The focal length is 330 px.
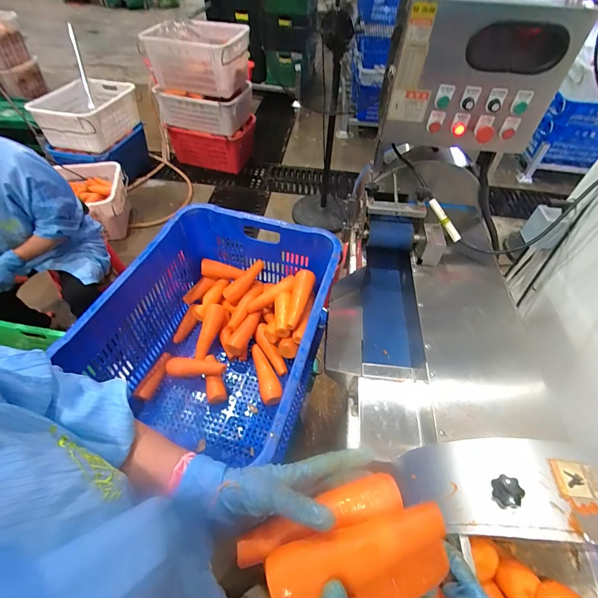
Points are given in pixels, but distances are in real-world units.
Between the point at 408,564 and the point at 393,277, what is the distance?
0.785m

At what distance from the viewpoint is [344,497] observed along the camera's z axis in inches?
12.81

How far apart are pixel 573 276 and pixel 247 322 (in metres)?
1.063

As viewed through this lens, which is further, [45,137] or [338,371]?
[45,137]

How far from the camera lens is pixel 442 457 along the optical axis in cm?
53.4

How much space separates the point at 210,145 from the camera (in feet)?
8.023

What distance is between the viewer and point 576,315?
1087mm

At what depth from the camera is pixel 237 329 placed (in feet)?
2.918

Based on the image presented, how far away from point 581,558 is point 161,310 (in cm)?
90.3

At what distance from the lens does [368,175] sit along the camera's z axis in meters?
1.068

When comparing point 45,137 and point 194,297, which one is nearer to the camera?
point 194,297

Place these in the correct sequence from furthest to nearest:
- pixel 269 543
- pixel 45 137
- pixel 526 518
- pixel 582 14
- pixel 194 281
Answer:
1. pixel 45 137
2. pixel 194 281
3. pixel 582 14
4. pixel 526 518
5. pixel 269 543

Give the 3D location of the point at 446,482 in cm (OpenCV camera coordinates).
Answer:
(22.6, 28.0, 50.8)

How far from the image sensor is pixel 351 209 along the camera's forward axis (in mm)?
1247

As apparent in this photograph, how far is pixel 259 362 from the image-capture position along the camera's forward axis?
0.863 m

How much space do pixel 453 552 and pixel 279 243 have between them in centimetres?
71.2

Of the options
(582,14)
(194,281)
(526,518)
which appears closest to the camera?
(526,518)

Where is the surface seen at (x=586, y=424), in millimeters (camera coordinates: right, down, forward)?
(885, 386, 1023)

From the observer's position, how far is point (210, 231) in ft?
2.950

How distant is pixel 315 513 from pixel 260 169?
2764 millimetres

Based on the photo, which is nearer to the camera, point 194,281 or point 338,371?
point 338,371

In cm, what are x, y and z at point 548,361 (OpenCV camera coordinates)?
(90.8, 22.8, 120.8)

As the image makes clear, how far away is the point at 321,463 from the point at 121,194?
2.319 m
